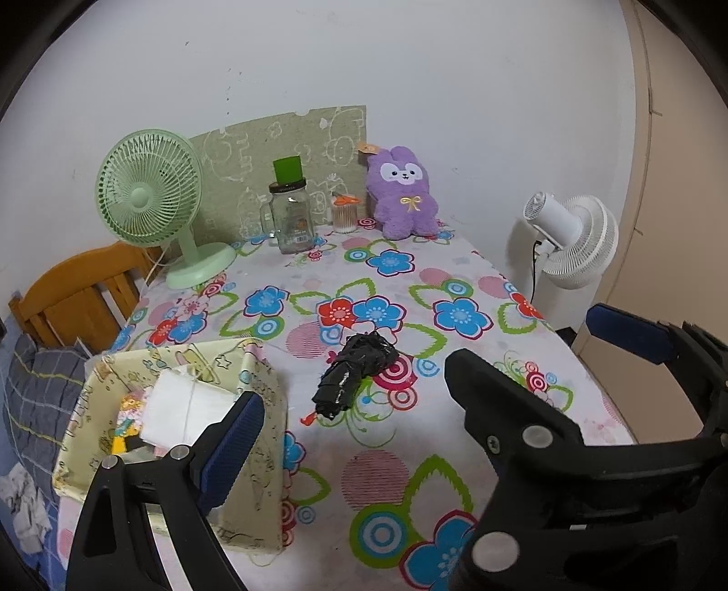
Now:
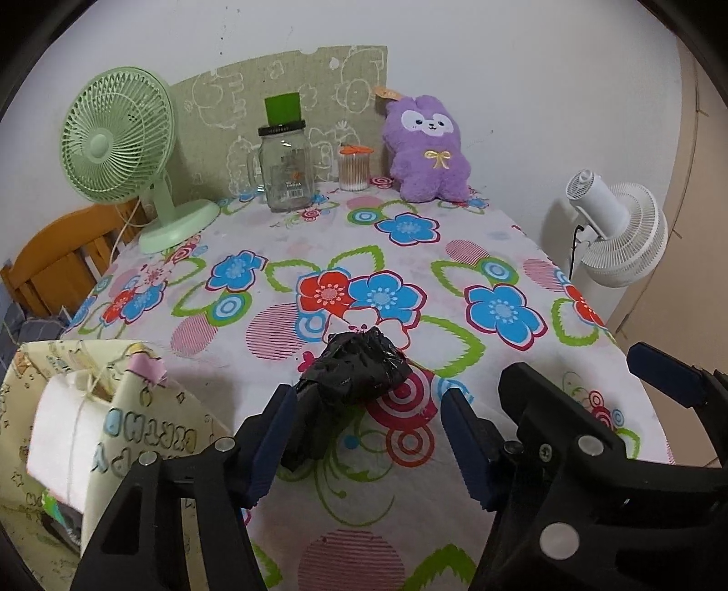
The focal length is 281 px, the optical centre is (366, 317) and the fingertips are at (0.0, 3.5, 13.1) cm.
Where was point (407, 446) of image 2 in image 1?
[401, 399]
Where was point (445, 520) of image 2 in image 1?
[430, 440]
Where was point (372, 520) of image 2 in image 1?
[384, 443]
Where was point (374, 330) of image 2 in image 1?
[373, 333]
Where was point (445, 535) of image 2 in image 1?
[431, 449]
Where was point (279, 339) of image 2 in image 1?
[310, 345]
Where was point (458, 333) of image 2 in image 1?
[428, 332]
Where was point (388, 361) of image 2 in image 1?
[384, 349]
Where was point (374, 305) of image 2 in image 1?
[371, 319]
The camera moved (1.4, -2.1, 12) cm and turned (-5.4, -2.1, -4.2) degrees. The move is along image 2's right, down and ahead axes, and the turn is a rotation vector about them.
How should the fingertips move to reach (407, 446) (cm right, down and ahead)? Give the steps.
Match in image 1: (401, 399)
Lens distortion: too large to triangulate
Depth by eye ≈ 15.9 cm
Right of the camera ≈ 2.5 cm
Down from the camera ≈ 7.9 cm
From the fingertips = (right, down, depth) - fingertips = (2.5, 7.9, 15.9) - (0.0, 3.5, 13.1) = (2.5, 4.4, 2.8) cm
Between the fingers? no
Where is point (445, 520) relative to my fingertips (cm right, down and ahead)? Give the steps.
Match in image 1: (430, 440)
Lens distortion: too large to triangulate
Depth by eye ≈ 12.4 cm
Right of the camera ≈ 4.5 cm
Down from the camera ≈ 11.5 cm
From the fingertips = (right, down, depth) - fingertips = (4.5, 11.5, 12.4) - (0.0, 3.5, 13.1) = (4.5, 8.0, -0.7) cm
Between the fingers? no
